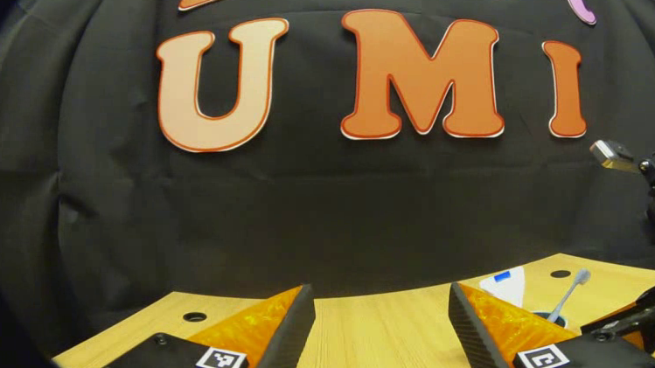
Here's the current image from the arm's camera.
Checking: how far is the spot at (361, 353) from my camera right now?
A. 384 millimeters
B. 1271 millimeters
C. 698 millimeters
D. 211 millimeters
A
How much distance separates the camera from the spot at (356, 246)?
A. 569 millimeters
B. 402 millimeters
C. 1138 millimeters
D. 804 millimeters
A
Give me the range from the camera to the spot at (502, 9).
A. 507 millimeters
B. 808 millimeters
C. 317 millimeters
D. 1289 millimeters
A
Straight-line distance, the spot at (462, 228) to the spot at (361, 353)?
A. 374 millimeters
B. 526 millimeters
C. 266 millimeters
D. 189 millimeters
A
